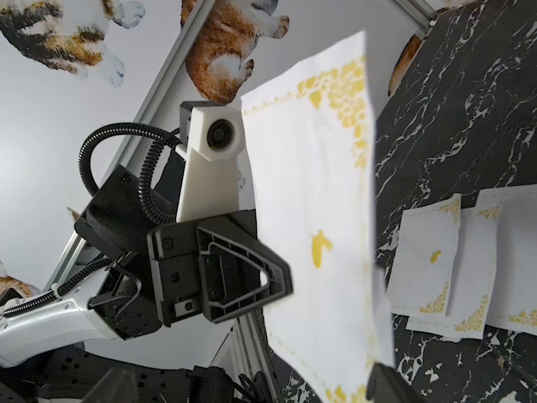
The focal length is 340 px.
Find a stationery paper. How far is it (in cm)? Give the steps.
Pixel: (533, 273)
Edges: (511, 329), (531, 185)
Size in pixels = sqrt((531 - 511)^2 + (329 - 185)^2) = 145 px
True size ≈ 14.1 cm
Distance = focal length * true size / size in pixels = 340 * 14.1 / 145 = 33.1 cm
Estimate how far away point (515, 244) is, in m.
0.324
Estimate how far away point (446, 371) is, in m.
0.339
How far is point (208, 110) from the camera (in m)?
0.212
